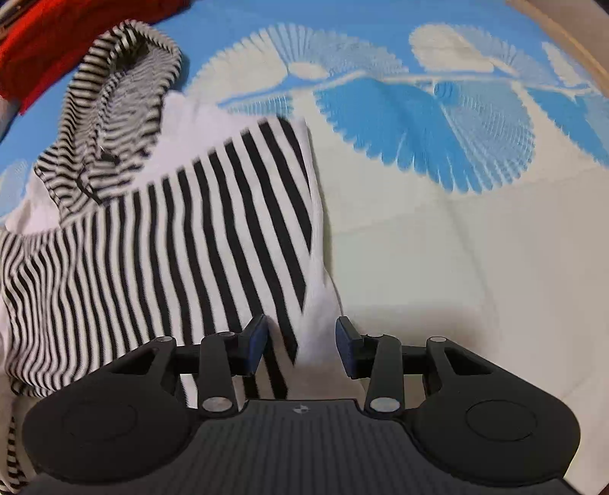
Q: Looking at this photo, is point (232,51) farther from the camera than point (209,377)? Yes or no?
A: Yes
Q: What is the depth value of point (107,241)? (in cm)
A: 21.5 cm
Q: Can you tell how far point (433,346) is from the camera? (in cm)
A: 8.5 cm
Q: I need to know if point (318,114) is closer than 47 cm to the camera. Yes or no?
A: Yes
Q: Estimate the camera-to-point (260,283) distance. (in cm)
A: 18.7 cm
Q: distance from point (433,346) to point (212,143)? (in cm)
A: 23.3 cm
